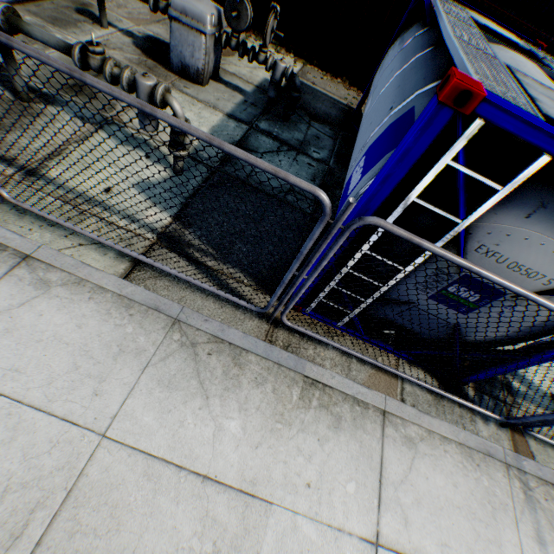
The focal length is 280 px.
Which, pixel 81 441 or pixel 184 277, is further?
pixel 184 277

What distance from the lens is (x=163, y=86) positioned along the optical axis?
374cm

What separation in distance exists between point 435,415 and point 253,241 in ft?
12.0

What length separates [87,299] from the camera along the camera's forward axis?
10.6 ft

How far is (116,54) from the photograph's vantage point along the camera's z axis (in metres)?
6.19

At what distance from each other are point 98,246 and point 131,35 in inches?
258

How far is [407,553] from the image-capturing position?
113 inches

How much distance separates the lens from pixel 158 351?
3.17 metres

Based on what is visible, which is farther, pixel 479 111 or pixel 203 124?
pixel 203 124

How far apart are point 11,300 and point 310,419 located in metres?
3.57

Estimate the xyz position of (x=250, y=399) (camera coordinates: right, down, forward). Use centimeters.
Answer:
(-30, 141, 320)

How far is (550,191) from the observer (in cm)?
209

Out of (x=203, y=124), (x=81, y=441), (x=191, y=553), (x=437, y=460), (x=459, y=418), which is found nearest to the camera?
(x=191, y=553)

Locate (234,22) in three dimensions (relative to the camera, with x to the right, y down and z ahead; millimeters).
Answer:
(-889, -5288, 5746)

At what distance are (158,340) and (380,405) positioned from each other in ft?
9.63

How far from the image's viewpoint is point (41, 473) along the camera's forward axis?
7.77 ft

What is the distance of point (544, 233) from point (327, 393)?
8.88 feet

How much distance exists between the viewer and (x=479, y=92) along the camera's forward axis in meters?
1.64

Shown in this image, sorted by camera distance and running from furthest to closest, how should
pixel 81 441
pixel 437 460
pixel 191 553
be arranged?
pixel 437 460 → pixel 81 441 → pixel 191 553

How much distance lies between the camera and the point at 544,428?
14.0ft

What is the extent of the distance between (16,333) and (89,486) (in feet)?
5.51

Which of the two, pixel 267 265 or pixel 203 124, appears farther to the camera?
pixel 203 124

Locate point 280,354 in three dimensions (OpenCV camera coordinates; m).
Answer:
(0.04, 1.01, 3.60)
